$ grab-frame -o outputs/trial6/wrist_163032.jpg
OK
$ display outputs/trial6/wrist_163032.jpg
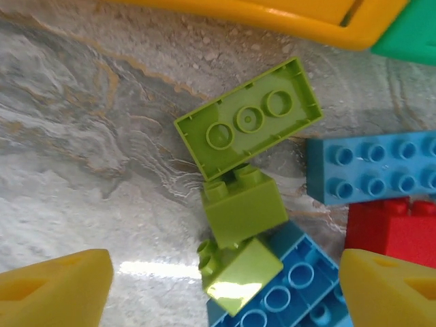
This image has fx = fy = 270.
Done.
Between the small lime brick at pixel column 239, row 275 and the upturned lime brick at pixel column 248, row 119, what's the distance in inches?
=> It comes to 2.7 in.
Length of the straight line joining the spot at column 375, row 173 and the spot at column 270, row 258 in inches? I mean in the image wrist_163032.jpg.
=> That's roughly 2.6 in.
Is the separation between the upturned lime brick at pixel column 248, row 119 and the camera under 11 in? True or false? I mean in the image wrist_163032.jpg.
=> True
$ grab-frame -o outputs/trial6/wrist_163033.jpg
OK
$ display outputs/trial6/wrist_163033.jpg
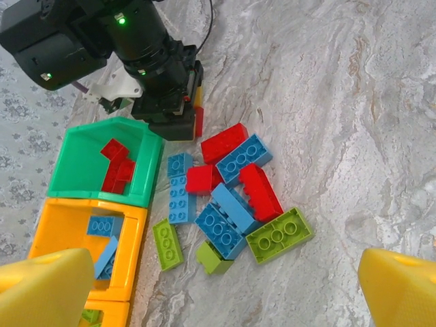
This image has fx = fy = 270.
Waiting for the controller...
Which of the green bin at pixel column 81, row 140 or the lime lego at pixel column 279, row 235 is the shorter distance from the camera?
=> The lime lego is closer to the camera.
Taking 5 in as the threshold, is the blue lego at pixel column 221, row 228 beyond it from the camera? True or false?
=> True
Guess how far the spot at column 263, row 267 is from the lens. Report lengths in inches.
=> That's 11.5 in.
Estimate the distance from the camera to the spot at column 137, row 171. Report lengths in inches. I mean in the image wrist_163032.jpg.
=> 5.2 in.
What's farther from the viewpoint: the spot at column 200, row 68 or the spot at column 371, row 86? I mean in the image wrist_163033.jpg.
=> The spot at column 200, row 68, by depth.
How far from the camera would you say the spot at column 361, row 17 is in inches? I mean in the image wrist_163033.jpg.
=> Depth: 12.6 in.
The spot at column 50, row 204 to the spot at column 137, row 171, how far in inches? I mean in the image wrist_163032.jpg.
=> It comes to 1.8 in.
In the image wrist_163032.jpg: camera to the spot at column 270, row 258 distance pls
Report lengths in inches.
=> Its depth is about 4.5 in.
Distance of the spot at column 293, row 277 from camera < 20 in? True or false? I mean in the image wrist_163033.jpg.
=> True
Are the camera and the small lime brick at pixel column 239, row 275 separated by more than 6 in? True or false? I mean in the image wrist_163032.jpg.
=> False
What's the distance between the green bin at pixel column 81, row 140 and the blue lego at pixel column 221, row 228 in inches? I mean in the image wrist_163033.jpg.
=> Roughly 12.0 in.
